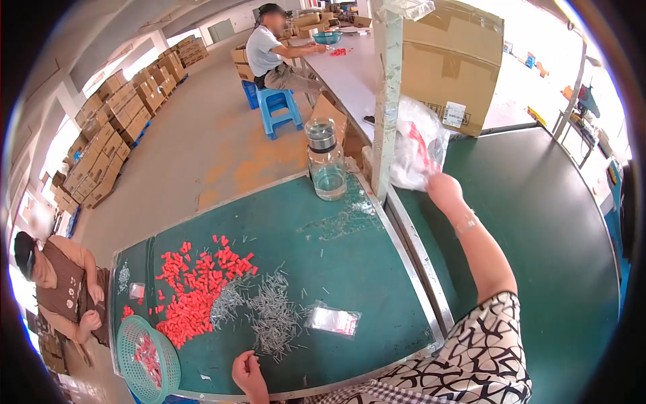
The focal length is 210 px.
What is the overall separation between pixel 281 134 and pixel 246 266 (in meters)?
1.73

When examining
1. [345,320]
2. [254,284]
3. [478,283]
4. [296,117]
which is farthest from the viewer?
[296,117]

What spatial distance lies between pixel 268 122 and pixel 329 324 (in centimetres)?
185.4

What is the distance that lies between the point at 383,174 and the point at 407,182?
0.234 ft

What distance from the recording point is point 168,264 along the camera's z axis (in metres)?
0.52

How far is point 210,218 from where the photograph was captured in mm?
605

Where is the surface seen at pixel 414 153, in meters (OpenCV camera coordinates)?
(0.223, -0.139, 0.452)

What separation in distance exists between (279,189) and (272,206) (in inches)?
2.53

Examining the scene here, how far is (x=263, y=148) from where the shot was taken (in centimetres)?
194.6

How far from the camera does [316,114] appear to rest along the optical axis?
1165 mm

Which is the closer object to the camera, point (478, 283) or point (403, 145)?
point (478, 283)

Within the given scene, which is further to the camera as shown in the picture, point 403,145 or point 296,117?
point 296,117

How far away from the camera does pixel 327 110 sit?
1.05 meters

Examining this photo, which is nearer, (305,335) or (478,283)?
(478,283)

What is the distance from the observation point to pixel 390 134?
0.37 meters

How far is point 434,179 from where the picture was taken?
17.12 inches

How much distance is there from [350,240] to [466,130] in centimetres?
64.3

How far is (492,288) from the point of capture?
25.8 centimetres

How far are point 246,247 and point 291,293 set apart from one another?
0.18 m

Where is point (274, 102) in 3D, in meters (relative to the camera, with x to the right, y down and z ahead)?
(-0.475, -1.073, 1.801)

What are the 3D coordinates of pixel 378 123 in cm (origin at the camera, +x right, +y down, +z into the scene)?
(10.9, -17.1, 36.6)

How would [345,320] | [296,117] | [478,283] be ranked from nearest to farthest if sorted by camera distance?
[478,283]
[345,320]
[296,117]

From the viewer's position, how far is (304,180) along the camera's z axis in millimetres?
626
